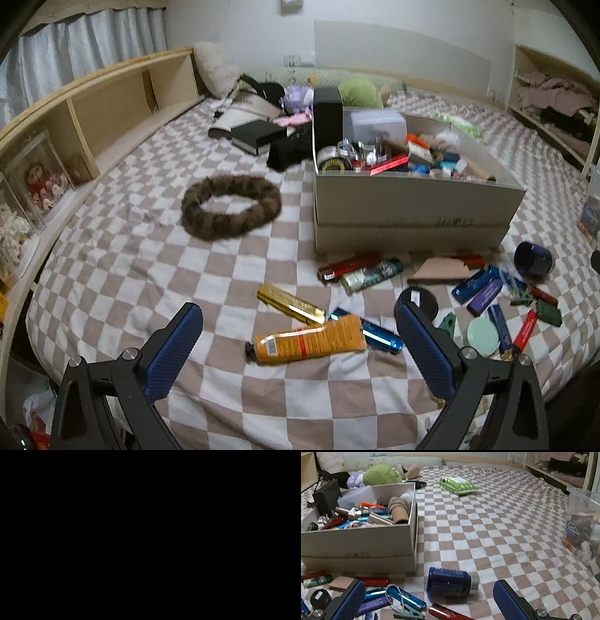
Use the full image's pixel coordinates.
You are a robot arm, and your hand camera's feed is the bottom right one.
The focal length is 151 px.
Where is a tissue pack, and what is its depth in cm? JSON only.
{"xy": [458, 486], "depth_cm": 63.9}
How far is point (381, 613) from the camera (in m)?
0.230
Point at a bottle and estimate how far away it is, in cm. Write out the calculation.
Pixel: (449, 584)
Endpoints: (451, 596), (454, 569)
Size in the image = √((454 - 451)² + (596 - 569)²) = 27 px
Physical size ≈ 4.7 cm
Depth = focal length × physical size / size in the image = 151 × 4.7 / 27 = 26.3 cm
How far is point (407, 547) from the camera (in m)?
0.275
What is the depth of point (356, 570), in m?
0.304
